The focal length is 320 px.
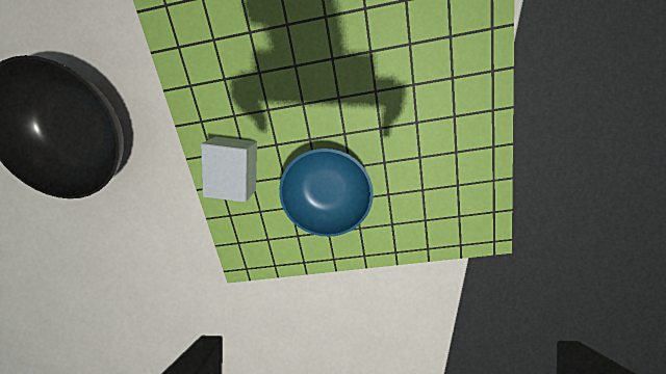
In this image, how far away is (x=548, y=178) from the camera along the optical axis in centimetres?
121.2

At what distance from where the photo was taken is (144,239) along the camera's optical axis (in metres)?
0.406

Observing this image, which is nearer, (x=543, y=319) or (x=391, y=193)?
(x=391, y=193)

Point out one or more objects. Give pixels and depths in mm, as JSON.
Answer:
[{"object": "block", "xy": [229, 168], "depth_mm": 325}, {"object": "bowl", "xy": [326, 192], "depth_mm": 362}]

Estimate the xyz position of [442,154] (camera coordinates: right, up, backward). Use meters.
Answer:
(0.116, 0.035, -0.342)

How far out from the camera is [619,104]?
3.632ft

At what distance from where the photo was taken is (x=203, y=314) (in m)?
0.440

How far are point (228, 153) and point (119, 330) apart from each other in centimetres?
34.4

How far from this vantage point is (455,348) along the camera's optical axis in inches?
59.80

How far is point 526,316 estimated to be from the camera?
56.27 inches

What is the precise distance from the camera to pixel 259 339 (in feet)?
1.472

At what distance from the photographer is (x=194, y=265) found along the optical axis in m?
0.414

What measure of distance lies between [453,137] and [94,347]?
1.886 ft

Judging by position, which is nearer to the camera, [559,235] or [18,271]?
[18,271]

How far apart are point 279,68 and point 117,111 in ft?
0.613

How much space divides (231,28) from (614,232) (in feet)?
5.141

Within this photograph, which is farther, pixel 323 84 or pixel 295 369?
pixel 295 369

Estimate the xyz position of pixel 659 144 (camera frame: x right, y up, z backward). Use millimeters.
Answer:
(1153, 149, -1143)
